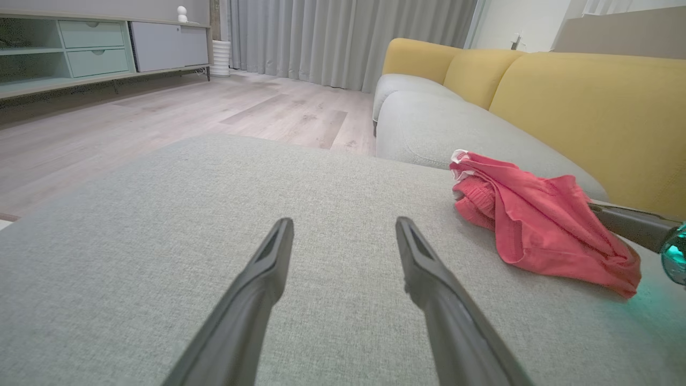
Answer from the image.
Point (246,103) — depth?
[A] 212 centimetres
[B] 352 centimetres
Answer: A
What depth does the camera see point (565,253) at?
[A] 23 centimetres
[B] 14 centimetres
[C] 39 centimetres
Answer: A
Any idea how far point (628,347) is from point (551,127)?
[A] 251 centimetres
[B] 389 centimetres
[C] 163 centimetres
[D] 105 centimetres
Answer: D
